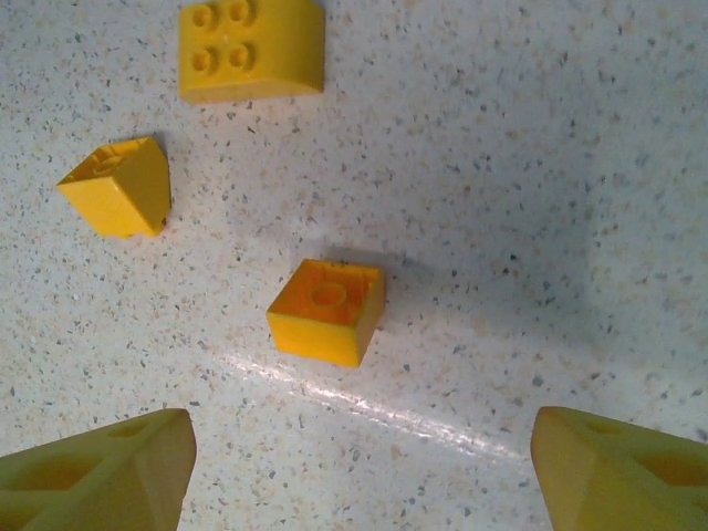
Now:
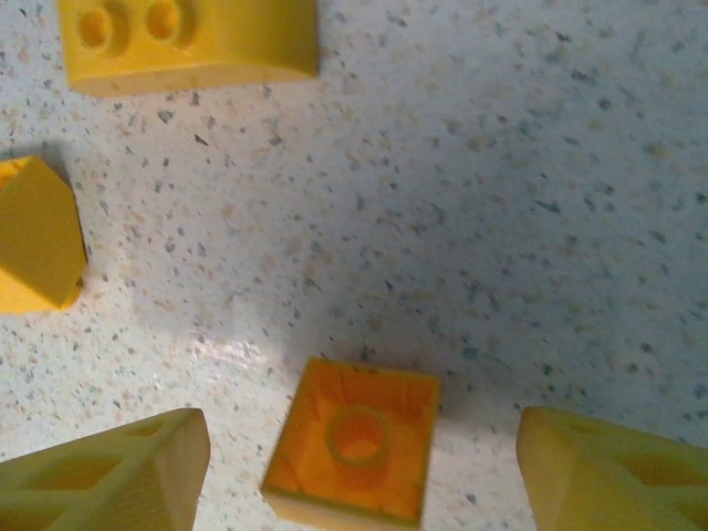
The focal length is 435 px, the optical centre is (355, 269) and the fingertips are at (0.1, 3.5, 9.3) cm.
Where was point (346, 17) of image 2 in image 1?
[340, 59]
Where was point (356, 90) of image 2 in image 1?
[344, 100]
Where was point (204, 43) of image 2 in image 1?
[258, 69]
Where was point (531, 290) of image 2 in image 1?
[444, 220]
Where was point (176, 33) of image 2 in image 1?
[244, 64]
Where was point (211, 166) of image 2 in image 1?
[256, 145]
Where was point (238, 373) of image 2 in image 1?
[260, 280]
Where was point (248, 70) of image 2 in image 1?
[281, 86]
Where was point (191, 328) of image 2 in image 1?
[233, 251]
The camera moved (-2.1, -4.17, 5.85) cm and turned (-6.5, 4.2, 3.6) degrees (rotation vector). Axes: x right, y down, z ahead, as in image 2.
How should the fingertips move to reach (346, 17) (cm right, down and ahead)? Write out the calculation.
In image 1: (340, 59)
Lens distortion: small
Corrected for the turn = (340, 59) rotated by (6.5, -4.2, -3.6) degrees = (290, -5)
Shift in x = 290 − 346 = -56 px
Pixels from centre = 290 − 355 = -65 px
Depth = (focal length × move right − pixels from centre × move ahead) / shift = (435 × (-2.1) − (-65) × 5.85) / (-56) = (-913.5 − (-380.25)) / (-56) = -533.25 / (-56) = 9.5 cm
Right of the camera = (x − centre x) × depth / focal length = (346 − 355) × 9.5 / 435 = -0.2 cm
Down from the camera = (y − centre y) × depth / focal length = (17 − 269) × 9.5 / 435 = -5.5 cm
Offset = (right, down, depth) − fingertips = (-0.2, -5.5, 9.5) − (0.1, 3.5, 9.3) = (-0.3, -9.0, 0.2) cm
Would closing now pinch that exact spot? no
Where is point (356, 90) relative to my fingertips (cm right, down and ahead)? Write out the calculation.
In image 1: (344, 100)
Lens distortion: small
Corrected for the turn = (344, 100) rotated by (6.5, -4.2, -3.6) degrees = (298, 41)
Shift in x = 298 − 356 = -58 px
Pixels from centre = 298 − 355 = -57 px
Depth = (focal length × move right − pixels from centre × move ahead) / shift = (435 × (-2.1) − (-57) × 5.85) / (-58) = (-913.5 − (-333.45)) / (-58) = -580.05 / (-58) = 10.0 cm
Right of the camera = (x − centre x) × depth / focal length = (356 − 355) × 10.0 / 435 = 0.0 cm
Down from the camera = (y − centre y) × depth / focal length = (90 − 269) × 10.0 / 435 = -4.1 cm
Offset = (right, down, depth) − fingertips = (0.0, -4.1, 10.0) − (0.1, 3.5, 9.3) = (-0.1, -7.6, 0.7) cm
Would closing now pinch that exact spot? no
